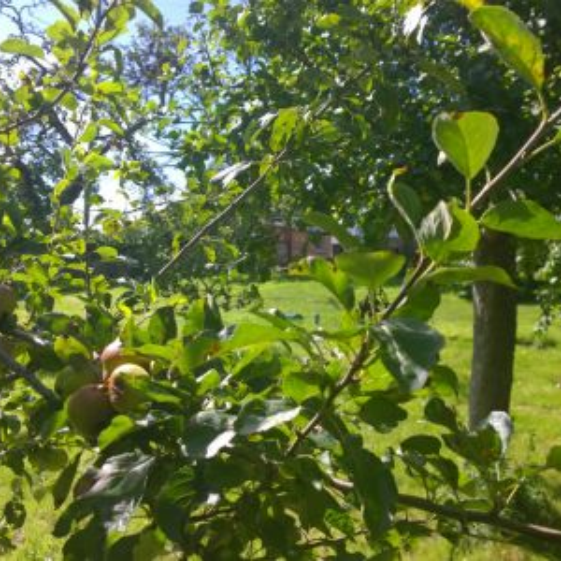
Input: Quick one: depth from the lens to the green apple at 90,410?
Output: Maybe 122.0 cm.
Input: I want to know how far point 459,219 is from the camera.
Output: Depth: 97.1 cm.
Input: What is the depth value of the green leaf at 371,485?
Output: Roughly 102.0 cm.
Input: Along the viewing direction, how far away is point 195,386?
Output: 112.0 cm, roughly.
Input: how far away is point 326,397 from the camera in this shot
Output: Its depth is about 110.5 cm.
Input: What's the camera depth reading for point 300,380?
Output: 108.7 cm.
